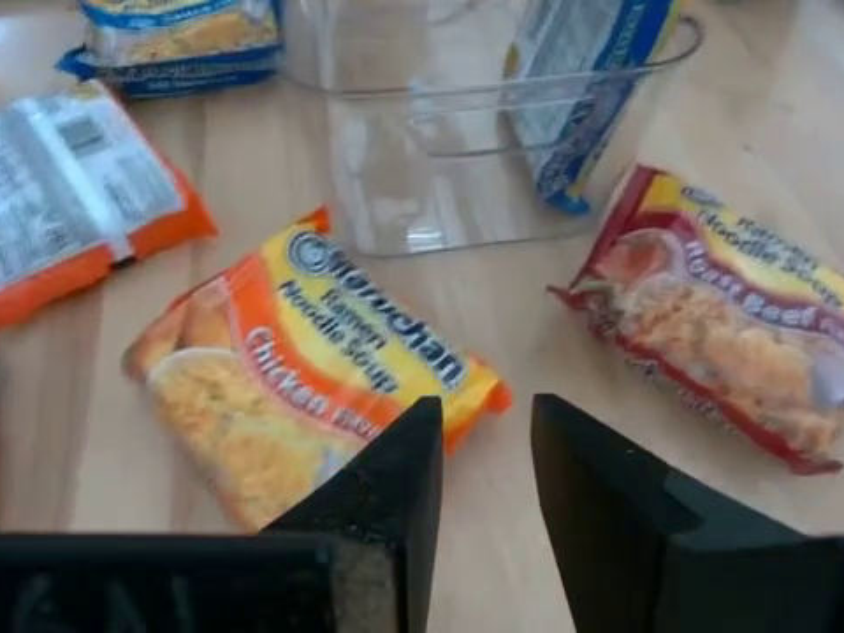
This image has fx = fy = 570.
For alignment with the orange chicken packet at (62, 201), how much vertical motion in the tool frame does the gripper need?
Up by 1.4 cm
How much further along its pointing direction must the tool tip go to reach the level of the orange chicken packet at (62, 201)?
17.7 cm
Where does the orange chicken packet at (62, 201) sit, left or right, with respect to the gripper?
Left
